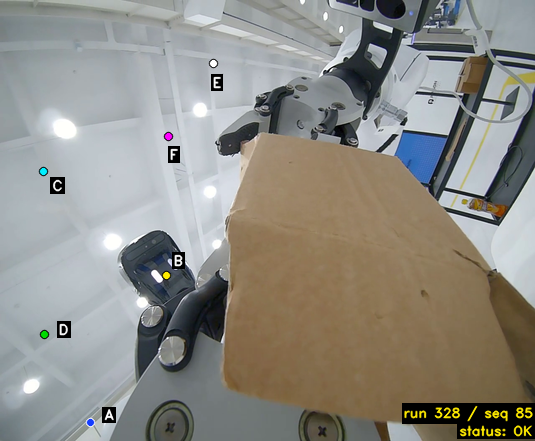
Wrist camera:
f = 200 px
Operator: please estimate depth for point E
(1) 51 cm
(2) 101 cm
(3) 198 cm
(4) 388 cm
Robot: (4) 388 cm
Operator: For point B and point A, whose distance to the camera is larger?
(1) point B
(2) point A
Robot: (2) point A
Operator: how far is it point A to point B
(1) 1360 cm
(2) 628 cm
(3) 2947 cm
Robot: (2) 628 cm
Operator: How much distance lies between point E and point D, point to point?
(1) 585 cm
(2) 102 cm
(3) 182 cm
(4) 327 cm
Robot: (1) 585 cm
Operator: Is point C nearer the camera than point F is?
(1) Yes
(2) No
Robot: (1) Yes
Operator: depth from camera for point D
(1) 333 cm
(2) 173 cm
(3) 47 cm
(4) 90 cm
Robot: (1) 333 cm
